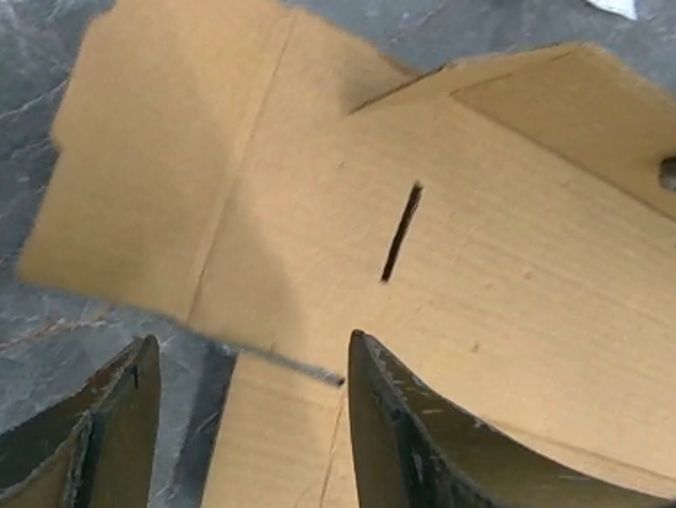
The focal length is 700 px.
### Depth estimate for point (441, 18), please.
I'd say 24.0 cm.

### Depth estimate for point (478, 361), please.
I'd say 22.3 cm.

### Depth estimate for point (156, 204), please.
I'd say 17.5 cm.

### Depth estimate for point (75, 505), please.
I'd say 7.8 cm.

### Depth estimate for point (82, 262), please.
I'd say 16.6 cm.

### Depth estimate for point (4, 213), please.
I'd say 15.9 cm.

